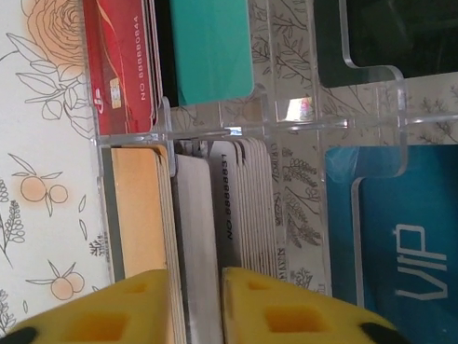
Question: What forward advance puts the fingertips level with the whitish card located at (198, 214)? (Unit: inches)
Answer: 0.7 inches.

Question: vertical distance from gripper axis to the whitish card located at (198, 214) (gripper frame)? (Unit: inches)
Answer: 0.4 inches up.

